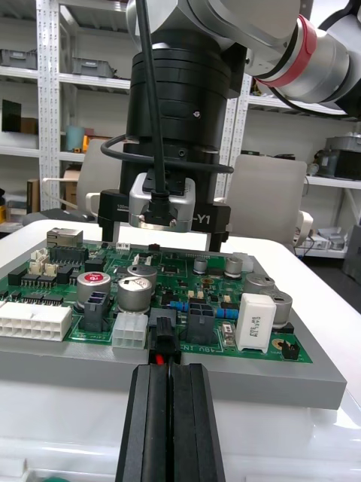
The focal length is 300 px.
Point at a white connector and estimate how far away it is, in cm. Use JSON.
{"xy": [130, 330], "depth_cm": 13.2}
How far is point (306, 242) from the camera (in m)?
2.737
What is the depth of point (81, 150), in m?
2.433
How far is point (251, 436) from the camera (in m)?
0.134
